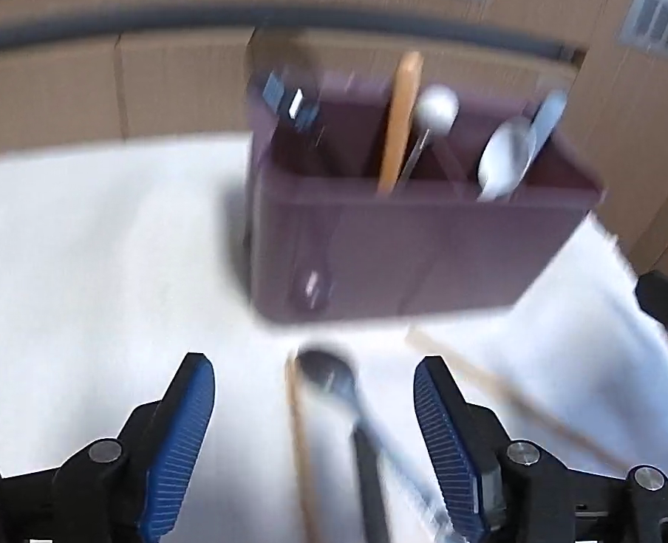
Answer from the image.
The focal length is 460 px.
Query: How much larger is the depth of the spot at (84, 198) than that of the wooden spatula at (400, 128) (centimeters)? Roughly is fine.
Result: 6 cm
Query: Give me the direct distance from the wooden spatula at (400, 128) to the white cloth at (52, 335). Report lengths in centimeters. Roughly is fine.
Result: 22 cm
Query: distance from camera to the white cloth at (52, 335) (centimeters)? Roughly is fine.
Result: 21 cm
Query: What is the direct line distance between the spot at (591, 175) and the spot at (569, 417) (centimeters)? Roughly is fine.
Result: 14 cm
